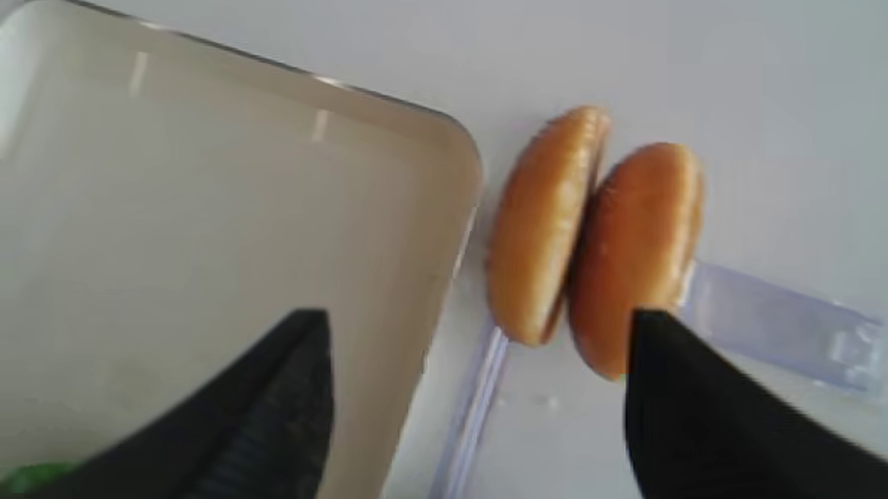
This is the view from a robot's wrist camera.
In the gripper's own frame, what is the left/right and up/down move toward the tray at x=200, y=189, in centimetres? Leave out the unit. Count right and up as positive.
(-13.3, -5.3)
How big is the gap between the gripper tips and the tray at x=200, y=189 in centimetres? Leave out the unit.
26.7
